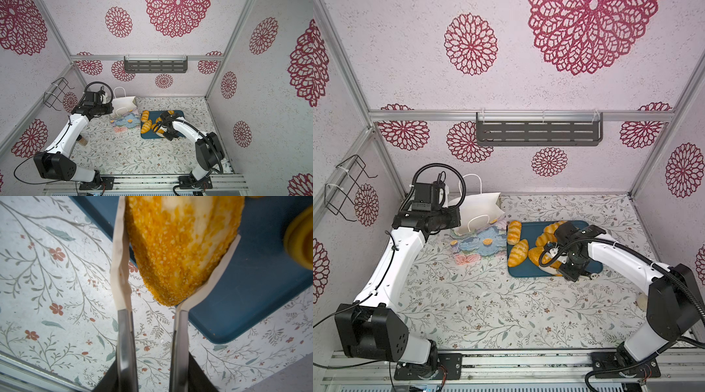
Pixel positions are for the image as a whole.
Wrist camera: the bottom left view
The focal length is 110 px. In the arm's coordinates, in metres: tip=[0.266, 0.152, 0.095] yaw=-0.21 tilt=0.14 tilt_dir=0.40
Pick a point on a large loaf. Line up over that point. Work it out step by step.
Large loaf: at (178, 246)
Where the gripper would land: (148, 305)
Gap right in the picture ≈ 0.017 m
Gap up in the picture ≈ 0.080 m
Picture right, in the arm's axes = (cos(yaw), sin(yaw)) = (cos(-0.21), sin(-0.21)) = (0.978, -0.208)
Picture up, in the arm's axes = (-sin(yaw), cos(yaw)) = (0.208, 0.978)
Move = gap right × picture right + gap up × picture up = 0.017 × (0.978, -0.208) + 0.080 × (0.208, 0.978) = (0.033, 0.075) m
Target = tip + move = (0.266, 0.152) + (0.033, 0.075) = (0.299, 0.227) m
Length of the move = √(0.033² + 0.075²) = 0.082 m
Lined up already (within 0.02 m)? 0.082 ≥ 0.02, so no
